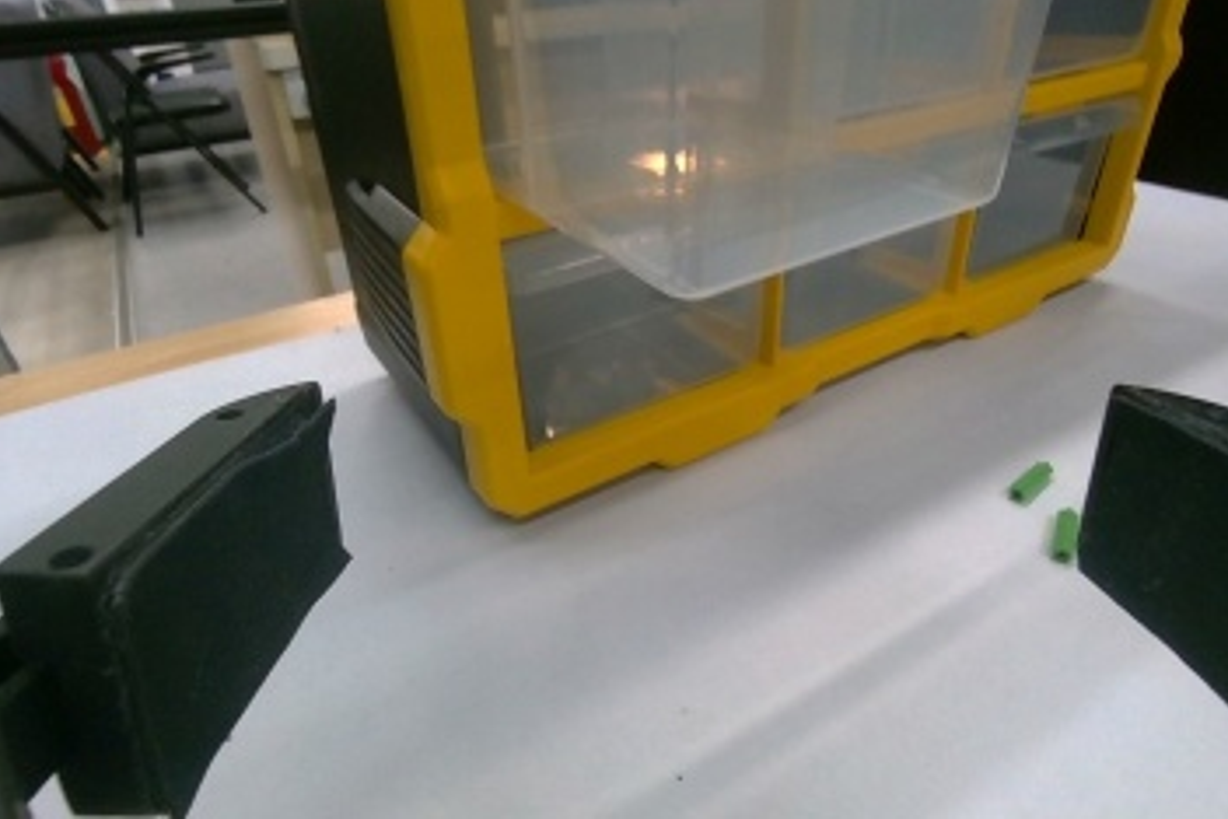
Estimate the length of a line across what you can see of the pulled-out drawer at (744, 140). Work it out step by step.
True size ≈ 14.3 cm
Edges: (488, 140), (1009, 140)
Size in the image = 1009 - 488 = 521 px
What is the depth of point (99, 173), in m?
2.98
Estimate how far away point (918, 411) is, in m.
0.34
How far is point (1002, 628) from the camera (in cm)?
23.8
